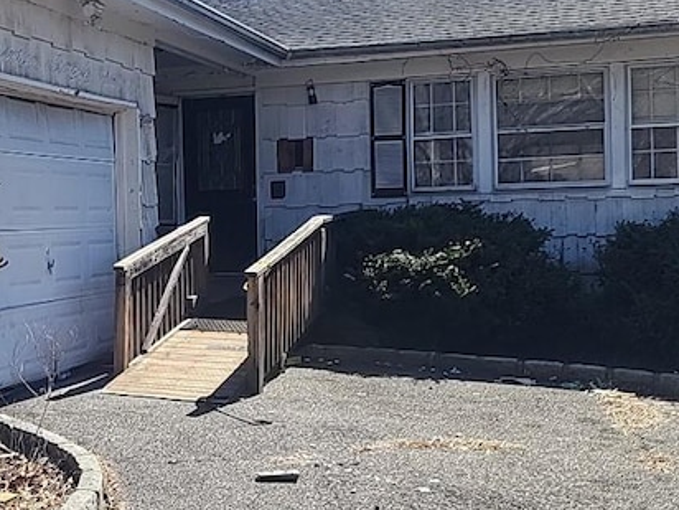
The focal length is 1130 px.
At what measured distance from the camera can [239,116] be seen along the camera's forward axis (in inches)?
560

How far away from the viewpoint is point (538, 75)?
13009 millimetres

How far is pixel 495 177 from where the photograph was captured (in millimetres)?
13174

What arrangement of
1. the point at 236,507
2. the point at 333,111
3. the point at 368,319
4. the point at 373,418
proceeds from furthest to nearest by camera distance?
the point at 333,111 → the point at 368,319 → the point at 373,418 → the point at 236,507

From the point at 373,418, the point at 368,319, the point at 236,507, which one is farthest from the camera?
the point at 368,319

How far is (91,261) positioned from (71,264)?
1.31ft

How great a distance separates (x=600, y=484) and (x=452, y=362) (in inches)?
151

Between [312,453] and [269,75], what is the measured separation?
24.9ft

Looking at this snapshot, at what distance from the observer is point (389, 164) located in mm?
13500

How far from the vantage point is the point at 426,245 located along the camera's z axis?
1142 centimetres

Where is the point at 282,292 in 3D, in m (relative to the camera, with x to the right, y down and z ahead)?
(-0.50, 0.32, 9.74)

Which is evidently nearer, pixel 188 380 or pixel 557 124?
pixel 188 380

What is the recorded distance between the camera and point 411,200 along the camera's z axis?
13.4m

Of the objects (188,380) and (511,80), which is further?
(511,80)

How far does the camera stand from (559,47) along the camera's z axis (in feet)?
41.8

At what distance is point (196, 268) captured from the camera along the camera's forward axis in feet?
37.1

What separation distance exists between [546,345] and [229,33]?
436 centimetres

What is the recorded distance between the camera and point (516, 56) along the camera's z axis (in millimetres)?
12927

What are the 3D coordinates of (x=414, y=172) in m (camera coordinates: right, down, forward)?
(0.85, -0.97, 13.41)

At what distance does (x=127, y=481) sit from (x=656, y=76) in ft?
27.8

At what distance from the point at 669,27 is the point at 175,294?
18.6ft

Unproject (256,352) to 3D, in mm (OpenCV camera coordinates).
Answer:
(-654, 755, 8839)

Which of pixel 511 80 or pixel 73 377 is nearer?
pixel 73 377
